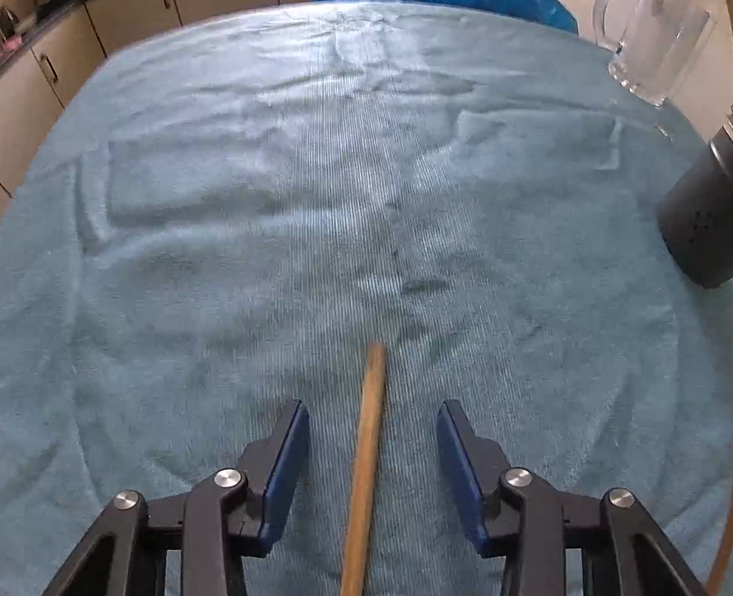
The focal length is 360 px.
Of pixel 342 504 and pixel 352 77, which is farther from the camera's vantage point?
pixel 352 77

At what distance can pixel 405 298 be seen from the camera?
14.5 cm

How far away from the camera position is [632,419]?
12.3cm

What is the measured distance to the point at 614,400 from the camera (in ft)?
0.42

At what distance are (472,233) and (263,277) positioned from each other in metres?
0.10

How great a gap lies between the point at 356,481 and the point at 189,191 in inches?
6.41

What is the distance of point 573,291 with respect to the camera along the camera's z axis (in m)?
0.15

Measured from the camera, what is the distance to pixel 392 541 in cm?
10.5

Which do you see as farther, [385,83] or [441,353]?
[385,83]

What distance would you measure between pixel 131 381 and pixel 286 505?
0.09 m

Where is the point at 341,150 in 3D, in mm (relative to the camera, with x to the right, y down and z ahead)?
(-14, -81, 183)

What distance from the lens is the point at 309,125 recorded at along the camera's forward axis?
0.19 meters

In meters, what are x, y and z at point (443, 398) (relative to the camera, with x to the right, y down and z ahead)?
(0.029, 0.038, 0.128)

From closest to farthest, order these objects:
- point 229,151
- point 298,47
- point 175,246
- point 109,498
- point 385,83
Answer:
point 109,498
point 175,246
point 229,151
point 385,83
point 298,47

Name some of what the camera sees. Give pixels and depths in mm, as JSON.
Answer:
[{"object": "loose chopstick", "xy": [364, 487], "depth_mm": 110}, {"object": "blue towel", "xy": [273, 231], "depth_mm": 158}]

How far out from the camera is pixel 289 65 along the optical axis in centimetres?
22.8

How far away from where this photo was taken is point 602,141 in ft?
0.67

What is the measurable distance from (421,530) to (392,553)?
0.01 meters
